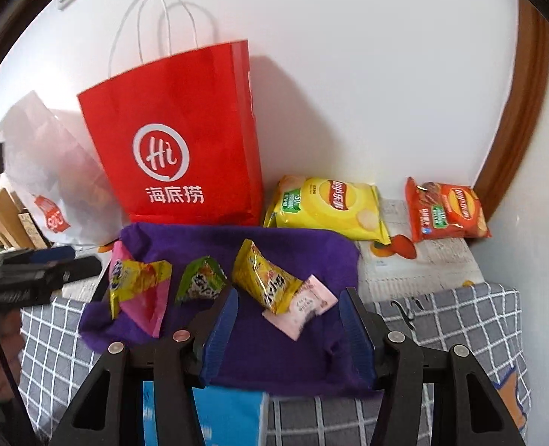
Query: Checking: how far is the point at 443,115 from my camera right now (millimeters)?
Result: 281 millimeters
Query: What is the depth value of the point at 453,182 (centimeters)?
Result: 36.8 centimeters
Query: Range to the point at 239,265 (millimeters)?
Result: 268 millimeters
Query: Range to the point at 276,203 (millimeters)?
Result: 340 millimeters
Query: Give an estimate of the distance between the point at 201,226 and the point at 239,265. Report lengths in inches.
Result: 3.9 inches
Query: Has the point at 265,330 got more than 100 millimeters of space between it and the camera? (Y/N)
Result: Y
